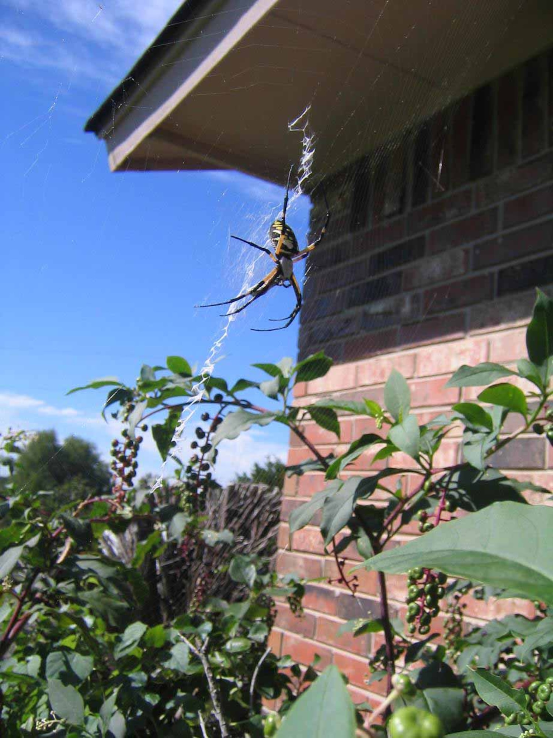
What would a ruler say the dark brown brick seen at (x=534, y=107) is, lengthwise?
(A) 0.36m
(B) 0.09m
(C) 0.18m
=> C
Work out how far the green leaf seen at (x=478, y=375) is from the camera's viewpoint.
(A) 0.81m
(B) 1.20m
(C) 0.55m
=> B
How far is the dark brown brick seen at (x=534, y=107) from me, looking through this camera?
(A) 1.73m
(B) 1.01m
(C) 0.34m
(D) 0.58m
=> A
